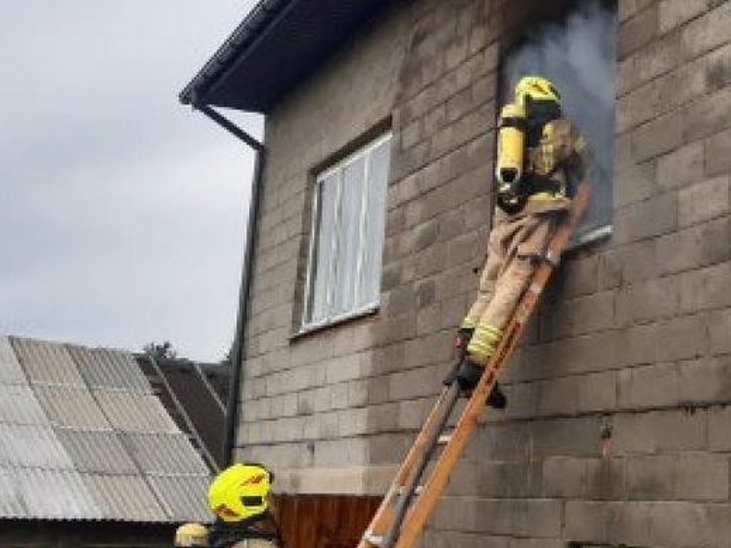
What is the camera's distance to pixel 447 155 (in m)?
7.38

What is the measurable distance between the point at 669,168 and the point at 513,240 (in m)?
0.96

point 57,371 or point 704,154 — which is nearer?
point 704,154

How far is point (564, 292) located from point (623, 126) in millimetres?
819

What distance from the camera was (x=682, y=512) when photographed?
465 cm

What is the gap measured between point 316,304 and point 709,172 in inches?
204

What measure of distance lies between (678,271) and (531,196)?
103 centimetres

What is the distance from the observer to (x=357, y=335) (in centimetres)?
824

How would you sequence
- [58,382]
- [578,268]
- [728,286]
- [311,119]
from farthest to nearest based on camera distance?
[58,382], [311,119], [578,268], [728,286]

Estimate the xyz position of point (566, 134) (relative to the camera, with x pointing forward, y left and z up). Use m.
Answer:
(5.81, -0.93, 0.65)

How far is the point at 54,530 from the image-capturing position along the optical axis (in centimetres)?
1427

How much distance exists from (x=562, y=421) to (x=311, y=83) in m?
5.18

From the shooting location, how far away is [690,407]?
4670 millimetres

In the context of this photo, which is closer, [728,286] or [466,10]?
[728,286]

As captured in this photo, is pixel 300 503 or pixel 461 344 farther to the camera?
pixel 300 503

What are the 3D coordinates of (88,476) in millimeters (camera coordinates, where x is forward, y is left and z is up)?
(15008, 3082, -2252)

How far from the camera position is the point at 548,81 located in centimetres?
635

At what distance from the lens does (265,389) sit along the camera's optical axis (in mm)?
9999

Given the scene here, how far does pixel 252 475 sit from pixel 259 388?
4081 millimetres

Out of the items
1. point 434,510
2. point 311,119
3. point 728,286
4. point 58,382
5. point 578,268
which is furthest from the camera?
point 58,382

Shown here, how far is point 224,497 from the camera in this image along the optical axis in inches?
236

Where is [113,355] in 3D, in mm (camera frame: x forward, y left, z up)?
(18710, 3535, -1127)

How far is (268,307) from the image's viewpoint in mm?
10323
